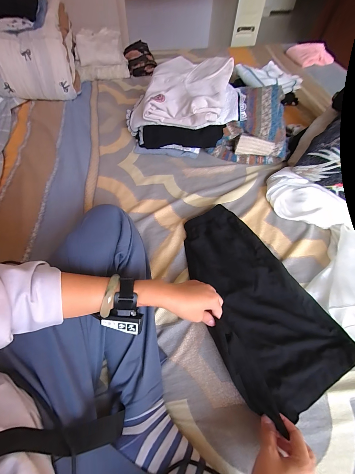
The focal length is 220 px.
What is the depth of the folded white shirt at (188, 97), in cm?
67.0
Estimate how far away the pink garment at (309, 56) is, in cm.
122.2
